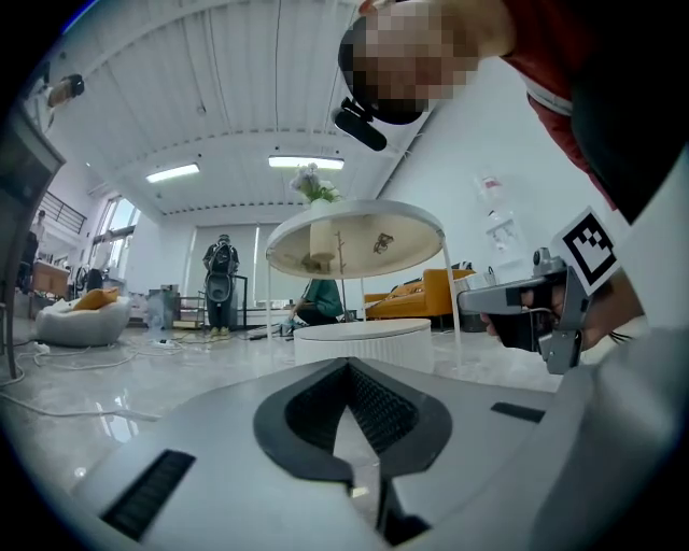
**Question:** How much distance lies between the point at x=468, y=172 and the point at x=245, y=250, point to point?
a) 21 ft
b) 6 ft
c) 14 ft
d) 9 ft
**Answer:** c

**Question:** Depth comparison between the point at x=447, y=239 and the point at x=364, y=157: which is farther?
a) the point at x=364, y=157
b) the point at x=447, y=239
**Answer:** a

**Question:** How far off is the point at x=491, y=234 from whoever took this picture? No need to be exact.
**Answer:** 3 ft

